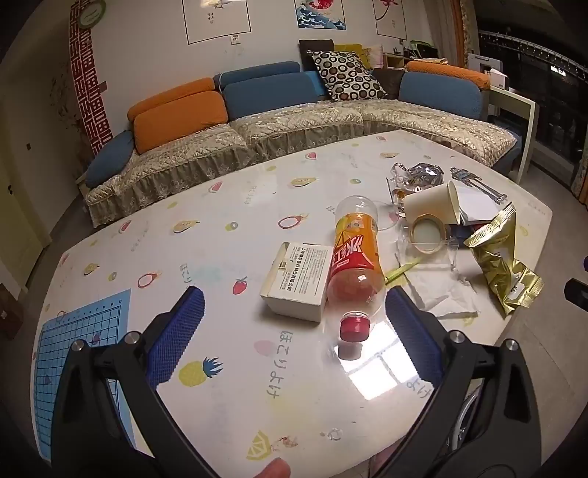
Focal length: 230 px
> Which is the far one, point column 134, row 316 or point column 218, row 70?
point column 218, row 70
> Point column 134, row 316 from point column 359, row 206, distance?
about 0.40 metres
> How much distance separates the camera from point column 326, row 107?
about 1.35 metres
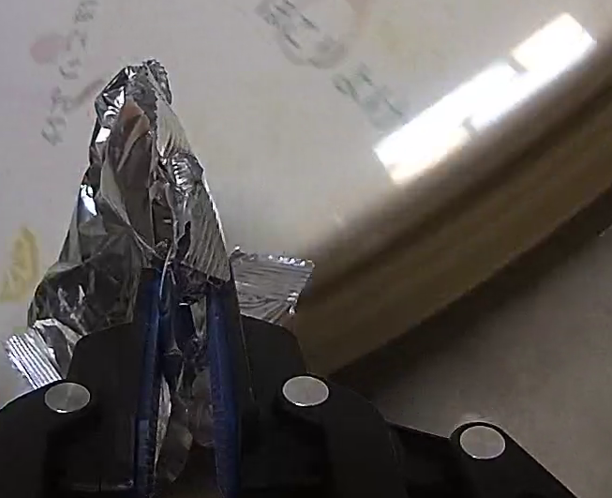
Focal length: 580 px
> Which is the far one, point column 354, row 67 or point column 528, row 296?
point column 528, row 296
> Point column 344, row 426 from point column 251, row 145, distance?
about 0.17 metres
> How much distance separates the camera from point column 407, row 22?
about 0.22 metres
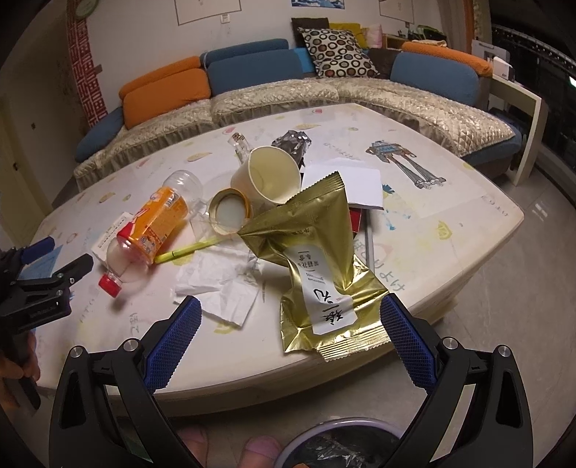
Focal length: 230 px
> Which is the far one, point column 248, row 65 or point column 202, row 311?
point column 248, row 65
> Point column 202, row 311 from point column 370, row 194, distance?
about 0.24 metres
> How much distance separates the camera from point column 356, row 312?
about 0.18 metres
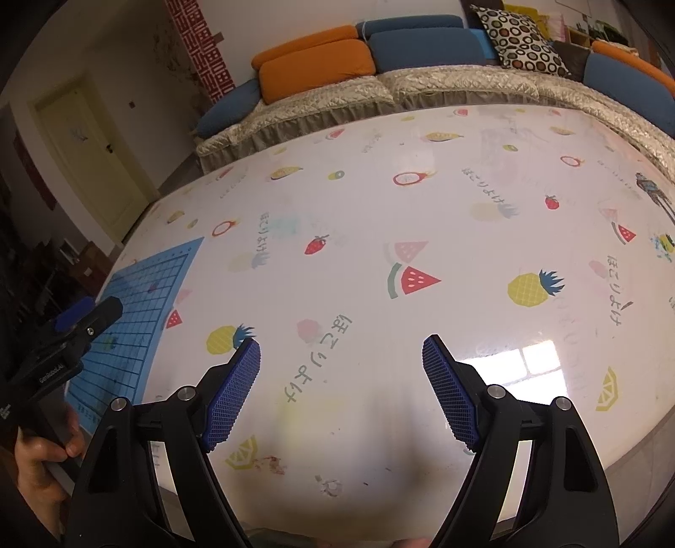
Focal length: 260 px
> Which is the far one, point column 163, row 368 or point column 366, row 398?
point column 163, row 368
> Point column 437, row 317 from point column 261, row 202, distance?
about 0.32 metres
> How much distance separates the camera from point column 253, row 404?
about 0.18 metres
